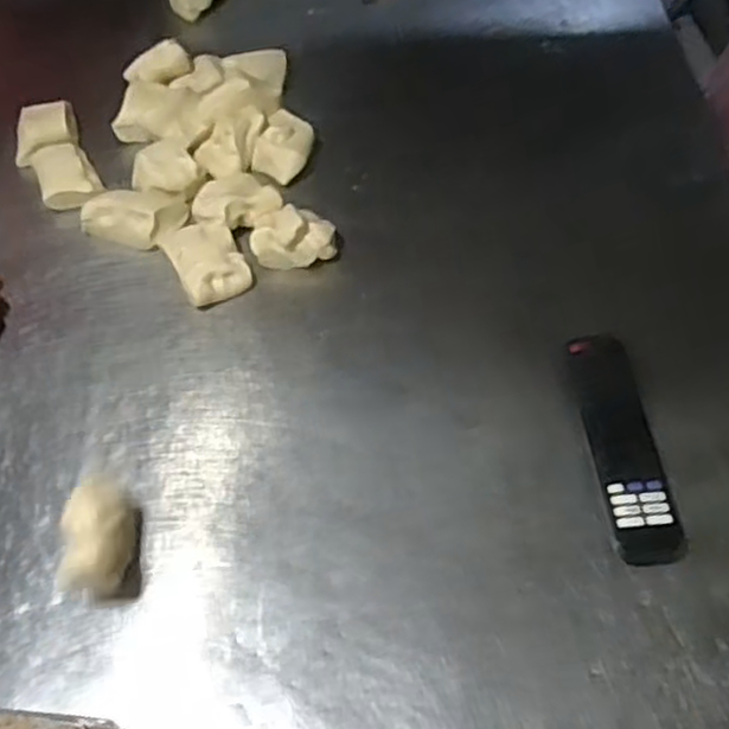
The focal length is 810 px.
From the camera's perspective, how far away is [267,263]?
696mm

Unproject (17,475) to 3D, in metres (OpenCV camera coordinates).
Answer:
(-0.260, 0.083, 0.600)

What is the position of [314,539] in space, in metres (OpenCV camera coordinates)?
(-0.035, 0.124, 0.570)

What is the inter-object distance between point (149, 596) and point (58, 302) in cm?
28.1

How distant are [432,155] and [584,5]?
30.9cm

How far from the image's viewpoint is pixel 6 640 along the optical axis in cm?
53.5

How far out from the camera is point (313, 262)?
2.293 ft

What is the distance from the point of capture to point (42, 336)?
0.675 m

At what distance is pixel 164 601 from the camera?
0.548 m

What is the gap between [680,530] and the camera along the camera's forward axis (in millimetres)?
556

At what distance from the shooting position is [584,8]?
913 millimetres

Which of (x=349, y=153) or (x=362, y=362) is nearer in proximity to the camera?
(x=362, y=362)

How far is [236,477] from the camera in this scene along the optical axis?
596mm

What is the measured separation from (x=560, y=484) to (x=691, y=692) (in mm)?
157

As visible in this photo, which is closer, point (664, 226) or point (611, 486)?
point (611, 486)

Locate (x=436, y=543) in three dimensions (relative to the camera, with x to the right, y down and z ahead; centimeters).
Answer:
(5.0, 12.5, 56.4)

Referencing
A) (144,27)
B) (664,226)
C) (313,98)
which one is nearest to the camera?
(664,226)

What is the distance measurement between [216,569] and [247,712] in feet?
0.320

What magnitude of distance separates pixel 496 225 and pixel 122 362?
13.71 inches

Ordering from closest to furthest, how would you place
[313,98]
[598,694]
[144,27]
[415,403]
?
[598,694], [415,403], [313,98], [144,27]

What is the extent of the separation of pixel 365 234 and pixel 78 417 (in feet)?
0.953

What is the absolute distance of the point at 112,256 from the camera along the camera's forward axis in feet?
2.322

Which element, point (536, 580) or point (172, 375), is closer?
point (536, 580)
